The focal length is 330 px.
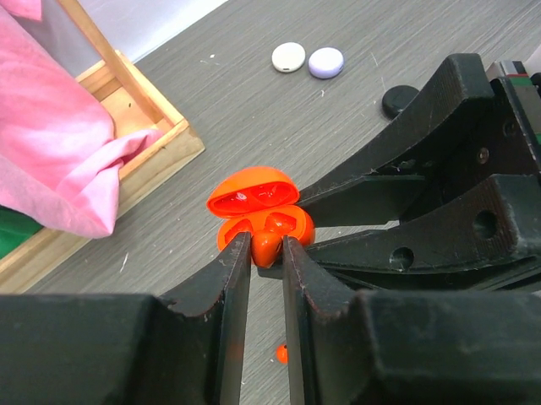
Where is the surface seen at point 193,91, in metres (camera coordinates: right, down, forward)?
(-0.121, -0.176, 0.517)

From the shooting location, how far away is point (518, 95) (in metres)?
0.10

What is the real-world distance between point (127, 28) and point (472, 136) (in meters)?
0.62

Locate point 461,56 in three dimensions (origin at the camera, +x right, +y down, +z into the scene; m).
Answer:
(0.064, -0.049, 0.109)

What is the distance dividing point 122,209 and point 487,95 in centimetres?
41.9

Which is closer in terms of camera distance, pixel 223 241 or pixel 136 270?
pixel 223 241

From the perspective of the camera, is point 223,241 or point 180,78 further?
point 180,78

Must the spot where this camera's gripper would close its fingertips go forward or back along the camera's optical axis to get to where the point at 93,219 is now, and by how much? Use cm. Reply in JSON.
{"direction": "forward", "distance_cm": 20.9}

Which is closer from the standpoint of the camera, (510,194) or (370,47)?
(510,194)

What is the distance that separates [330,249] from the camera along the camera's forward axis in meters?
0.14

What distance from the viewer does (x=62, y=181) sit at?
395mm

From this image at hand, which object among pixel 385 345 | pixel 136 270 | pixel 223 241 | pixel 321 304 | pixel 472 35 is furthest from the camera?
pixel 472 35

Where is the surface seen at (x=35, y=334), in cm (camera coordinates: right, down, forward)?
(-2.3, 1.3, 3.2)

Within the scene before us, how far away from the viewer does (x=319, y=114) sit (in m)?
0.44

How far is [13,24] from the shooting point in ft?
1.24

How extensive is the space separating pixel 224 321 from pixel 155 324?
32mm

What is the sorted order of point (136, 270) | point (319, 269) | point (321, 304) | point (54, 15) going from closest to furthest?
1. point (321, 304)
2. point (319, 269)
3. point (136, 270)
4. point (54, 15)

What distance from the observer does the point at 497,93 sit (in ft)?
0.34

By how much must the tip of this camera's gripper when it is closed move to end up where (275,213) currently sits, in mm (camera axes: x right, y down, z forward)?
(4, -12, 9)

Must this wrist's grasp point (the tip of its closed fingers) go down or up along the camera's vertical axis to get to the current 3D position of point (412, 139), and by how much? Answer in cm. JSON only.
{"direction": "up", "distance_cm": 4.1}

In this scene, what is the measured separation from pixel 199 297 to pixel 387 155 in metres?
0.09

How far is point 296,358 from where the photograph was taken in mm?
81

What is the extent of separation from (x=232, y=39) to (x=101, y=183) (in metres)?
0.33

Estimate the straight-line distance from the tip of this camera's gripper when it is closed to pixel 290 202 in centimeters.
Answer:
2.3

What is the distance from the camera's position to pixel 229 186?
0.516ft

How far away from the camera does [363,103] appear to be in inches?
17.19

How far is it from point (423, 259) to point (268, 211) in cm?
7.4
